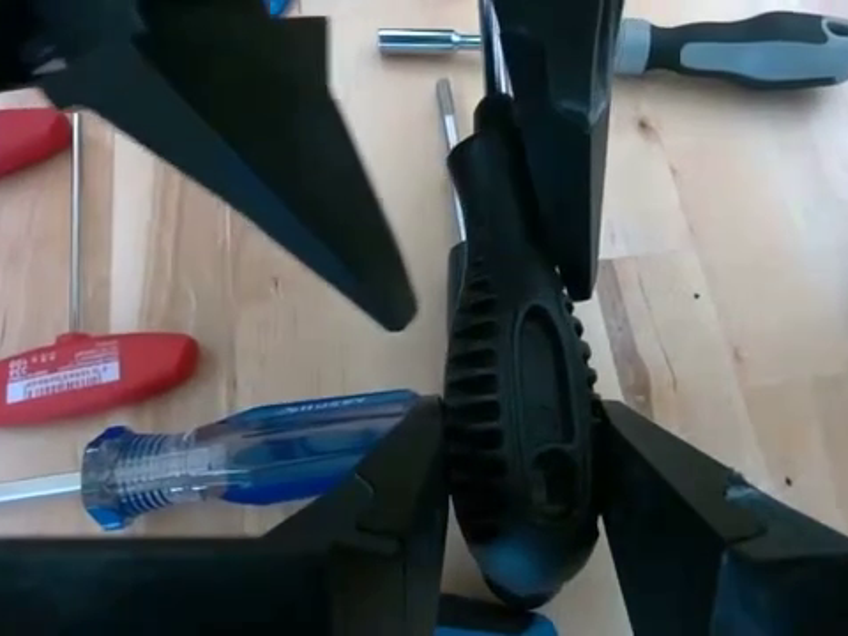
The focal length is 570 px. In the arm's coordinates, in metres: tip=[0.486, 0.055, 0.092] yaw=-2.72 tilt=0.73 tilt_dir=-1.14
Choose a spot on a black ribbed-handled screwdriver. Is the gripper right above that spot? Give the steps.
Black ribbed-handled screwdriver: at (511, 416)
Spot straight below the gripper: (526, 415)
Error right in the image ≈ -0.004 m
Error up in the image ≈ -0.005 m
Image right, in the arm's axes = (cos(yaw), sin(yaw)) = (cos(-2.72), sin(-2.72)) = (-0.912, -0.409)
Image up, in the arm's axes = (-sin(yaw), cos(yaw)) = (0.409, -0.912)
Move = error right × image right + error up × image up = -0.004 × (-0.912, -0.409) + (-0.005) × (0.409, -0.912) = (0.002, 0.006) m
Goal = tip + move = (0.486, 0.055) + (0.002, 0.006) = (0.488, 0.061) m
Distance to move = √(0.002² + 0.006²) = 0.006 m
Lined up (within 0.02 m)? 0.006 < 0.02, so yes
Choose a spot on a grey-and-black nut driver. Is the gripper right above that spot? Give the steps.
Grey-and-black nut driver: at (734, 50)
Spot straight below the gripper: (526, 415)
Error right in the image ≈ 0.093 m
Error up in the image ≈ 0.162 m
Image right, in the arm's axes = (cos(yaw), sin(yaw)) = (cos(-2.72), sin(-2.72)) = (-0.912, -0.409)
Image up, in the arm's axes = (-sin(yaw), cos(yaw)) = (0.409, -0.912)
Move = error right × image right + error up × image up = 0.093 × (-0.912, -0.409) + 0.162 × (0.409, -0.912) = (-0.019, -0.186) m
Goal = tip + move = (0.486, 0.055) + (-0.019, -0.186) = (0.467, -0.131) m
Distance to move = √((-0.019)² + (-0.186)²) = 0.187 m
Lined up (within 0.02 m)? 0.187 ≥ 0.02, so no
